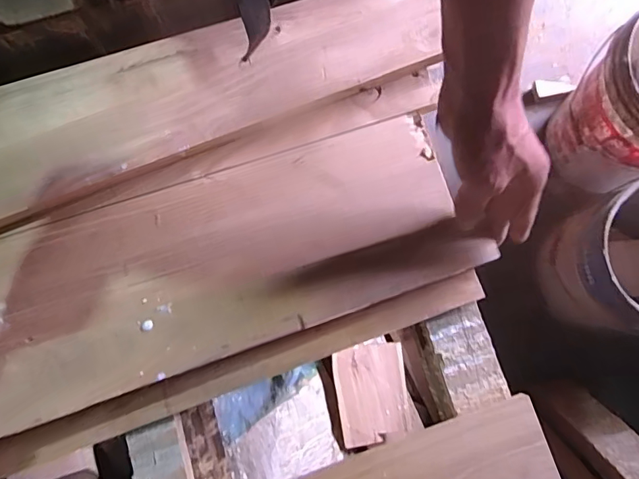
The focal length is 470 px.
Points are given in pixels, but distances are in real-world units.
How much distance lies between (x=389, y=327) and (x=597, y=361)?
95.0cm

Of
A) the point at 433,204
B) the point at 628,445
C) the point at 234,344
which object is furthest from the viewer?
the point at 628,445

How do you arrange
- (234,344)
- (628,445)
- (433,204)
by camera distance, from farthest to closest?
1. (628,445)
2. (433,204)
3. (234,344)

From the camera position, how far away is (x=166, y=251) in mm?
488

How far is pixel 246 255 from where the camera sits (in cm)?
49.1

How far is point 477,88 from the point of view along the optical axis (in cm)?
33.0

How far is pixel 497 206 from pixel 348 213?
15.0 centimetres

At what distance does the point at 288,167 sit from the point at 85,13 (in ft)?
0.863

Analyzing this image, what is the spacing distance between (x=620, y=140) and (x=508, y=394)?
0.729m

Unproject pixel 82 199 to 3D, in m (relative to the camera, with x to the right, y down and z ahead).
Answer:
(-0.247, -0.042, 0.490)

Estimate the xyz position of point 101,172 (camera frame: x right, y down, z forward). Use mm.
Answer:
(-227, -70, 488)

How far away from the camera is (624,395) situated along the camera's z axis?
109.3cm

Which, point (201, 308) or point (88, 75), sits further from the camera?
point (88, 75)

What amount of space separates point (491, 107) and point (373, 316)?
8.92 inches

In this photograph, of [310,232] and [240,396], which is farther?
[240,396]

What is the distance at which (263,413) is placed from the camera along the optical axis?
0.870m

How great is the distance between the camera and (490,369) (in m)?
0.471

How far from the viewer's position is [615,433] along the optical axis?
2.792 ft

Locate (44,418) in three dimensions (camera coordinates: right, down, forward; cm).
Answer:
(-24.2, 15.8, 41.3)

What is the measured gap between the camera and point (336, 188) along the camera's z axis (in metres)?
0.497

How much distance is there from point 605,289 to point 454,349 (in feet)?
1.673

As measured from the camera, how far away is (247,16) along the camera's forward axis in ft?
1.210
